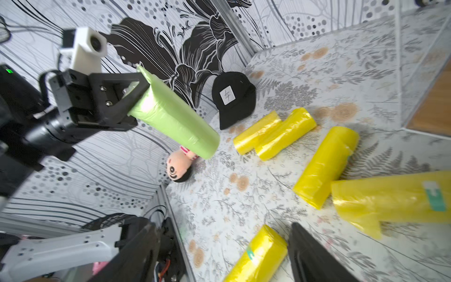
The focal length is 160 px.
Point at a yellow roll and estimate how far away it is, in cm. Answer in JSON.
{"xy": [324, 168], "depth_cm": 25.5}
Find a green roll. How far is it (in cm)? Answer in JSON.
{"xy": [160, 109], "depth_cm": 22.3}
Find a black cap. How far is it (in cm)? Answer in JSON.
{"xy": [232, 91], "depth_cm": 56.7}
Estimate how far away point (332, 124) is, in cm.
32.5
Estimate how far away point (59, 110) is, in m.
0.19
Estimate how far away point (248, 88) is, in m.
0.56
